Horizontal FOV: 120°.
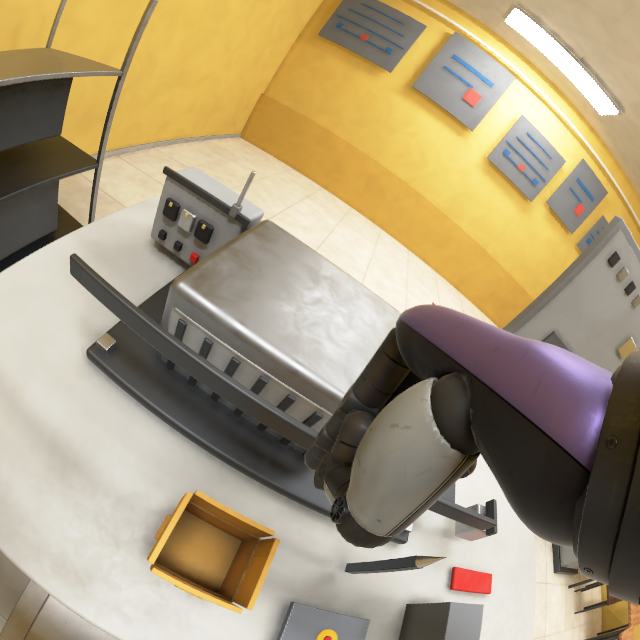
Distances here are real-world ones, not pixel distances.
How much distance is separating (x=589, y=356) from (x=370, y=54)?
469.8 cm

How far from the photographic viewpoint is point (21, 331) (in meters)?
0.420

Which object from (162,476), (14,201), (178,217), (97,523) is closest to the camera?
(97,523)

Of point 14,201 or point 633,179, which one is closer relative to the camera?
point 14,201

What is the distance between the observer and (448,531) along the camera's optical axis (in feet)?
2.173

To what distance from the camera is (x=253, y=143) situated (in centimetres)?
461.0

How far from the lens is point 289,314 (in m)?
0.508

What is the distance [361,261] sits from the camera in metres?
3.572

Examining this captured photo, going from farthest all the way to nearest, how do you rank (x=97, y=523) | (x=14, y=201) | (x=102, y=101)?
(x=102, y=101)
(x=14, y=201)
(x=97, y=523)

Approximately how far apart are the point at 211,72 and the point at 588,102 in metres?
5.188

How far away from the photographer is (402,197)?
4509 mm

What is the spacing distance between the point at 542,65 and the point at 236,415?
5543mm

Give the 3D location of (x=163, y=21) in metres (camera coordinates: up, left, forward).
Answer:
(2.699, 1.415, 1.536)

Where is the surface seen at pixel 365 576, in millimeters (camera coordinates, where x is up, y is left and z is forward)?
(-548, -97, 486)

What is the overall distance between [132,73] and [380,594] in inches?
144.68

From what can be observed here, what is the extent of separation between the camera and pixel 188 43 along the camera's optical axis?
2.024 m

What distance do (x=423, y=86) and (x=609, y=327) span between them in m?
4.108

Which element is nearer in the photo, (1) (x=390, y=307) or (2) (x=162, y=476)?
(2) (x=162, y=476)

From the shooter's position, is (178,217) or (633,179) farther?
(633,179)

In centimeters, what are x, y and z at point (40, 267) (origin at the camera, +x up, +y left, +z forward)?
(13.0, 69.3, 52.4)

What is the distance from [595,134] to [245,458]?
6097mm

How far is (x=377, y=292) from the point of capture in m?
3.261

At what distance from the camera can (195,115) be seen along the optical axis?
314.5 centimetres
